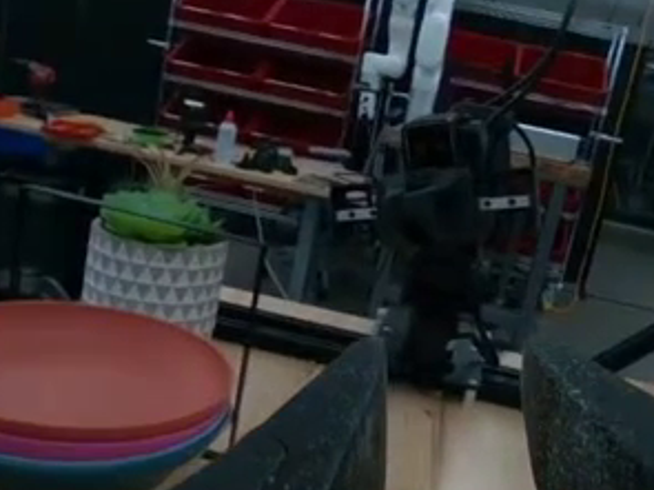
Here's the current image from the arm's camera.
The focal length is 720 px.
### depth from camera for the surface at (x=171, y=342)
[centimetres] A rough figure will do. Write numbers in words.
fifty-four centimetres

### depth from camera for the surface at (x=409, y=14)
[centimetres] A rough figure will do. Write numbers in words.
two hundred fifty-nine centimetres

### depth from camera for the surface at (x=120, y=249)
[centimetres] A rough figure will do. Write numbers in words.
sixty-eight centimetres

### depth from camera for the surface at (x=282, y=218)
[centimetres] A rough figure will do. Write numbers in words.
three hundred eleven centimetres

### depth from camera for the surface at (x=539, y=402)
[centimetres] A rough figure will do. Write numbers in words.
nine centimetres

